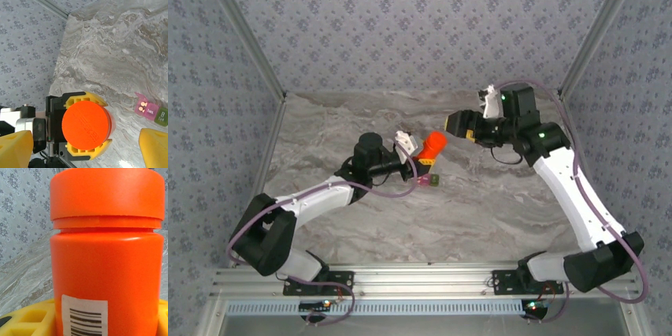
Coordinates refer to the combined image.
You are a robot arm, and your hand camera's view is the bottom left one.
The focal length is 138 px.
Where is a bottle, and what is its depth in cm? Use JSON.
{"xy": [106, 255], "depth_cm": 4.4}
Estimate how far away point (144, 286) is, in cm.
4.9
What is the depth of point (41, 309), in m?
0.07
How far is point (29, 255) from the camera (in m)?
0.51
